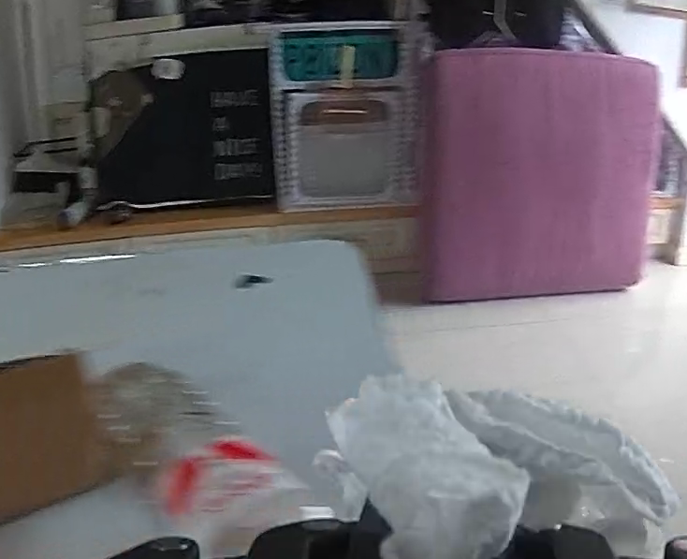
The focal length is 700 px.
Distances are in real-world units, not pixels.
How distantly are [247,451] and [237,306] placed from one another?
275mm

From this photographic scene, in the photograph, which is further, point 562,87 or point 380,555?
point 562,87

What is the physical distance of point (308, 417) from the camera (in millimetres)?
438

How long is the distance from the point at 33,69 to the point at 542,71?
5.991 ft

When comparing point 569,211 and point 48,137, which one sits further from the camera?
point 48,137

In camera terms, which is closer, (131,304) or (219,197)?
(131,304)

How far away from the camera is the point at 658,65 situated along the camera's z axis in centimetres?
208.4

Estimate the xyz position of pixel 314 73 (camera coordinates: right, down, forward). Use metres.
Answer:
(-0.099, -0.623, 2.051)

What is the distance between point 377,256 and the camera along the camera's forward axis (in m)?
2.324

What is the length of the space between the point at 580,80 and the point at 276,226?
1.053m

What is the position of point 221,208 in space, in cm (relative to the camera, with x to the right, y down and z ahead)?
(-40.7, -23.7, 228.3)

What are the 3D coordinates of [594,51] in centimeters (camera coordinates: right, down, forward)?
(78.5, -74.5, 205.3)

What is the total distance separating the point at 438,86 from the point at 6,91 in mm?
1556

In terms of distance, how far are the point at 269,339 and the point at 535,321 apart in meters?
1.663

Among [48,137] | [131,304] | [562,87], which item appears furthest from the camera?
[48,137]

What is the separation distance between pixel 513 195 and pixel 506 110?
260mm

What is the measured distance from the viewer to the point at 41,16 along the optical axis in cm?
232.8

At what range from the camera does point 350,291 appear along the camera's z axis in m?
0.598

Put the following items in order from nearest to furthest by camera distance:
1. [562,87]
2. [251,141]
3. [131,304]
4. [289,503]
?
[289,503] → [131,304] → [562,87] → [251,141]

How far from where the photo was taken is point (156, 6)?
2.053 metres

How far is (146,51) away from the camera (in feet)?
6.809

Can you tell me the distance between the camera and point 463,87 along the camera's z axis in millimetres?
1908

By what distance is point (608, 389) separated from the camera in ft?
5.676
